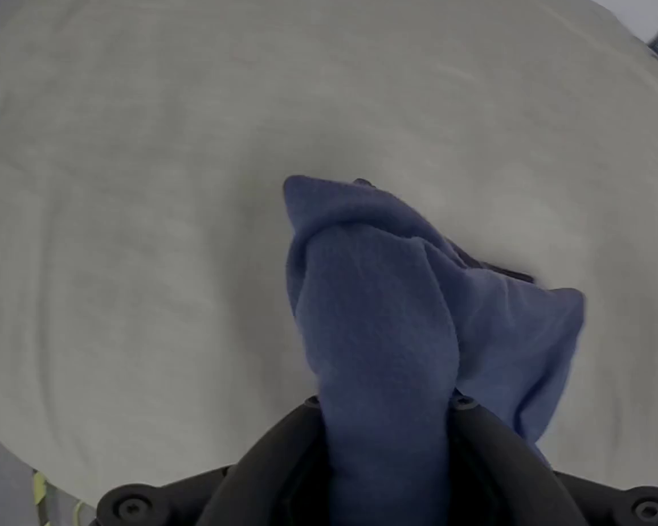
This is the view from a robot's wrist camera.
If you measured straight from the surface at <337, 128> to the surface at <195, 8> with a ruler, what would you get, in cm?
22.4 centimeters
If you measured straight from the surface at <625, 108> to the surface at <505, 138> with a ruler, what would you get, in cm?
33.9 centimeters
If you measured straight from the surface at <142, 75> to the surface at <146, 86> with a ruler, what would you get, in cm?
1.6 centimeters
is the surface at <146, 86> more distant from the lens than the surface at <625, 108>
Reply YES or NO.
NO
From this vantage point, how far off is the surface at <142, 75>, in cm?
22.6 centimeters
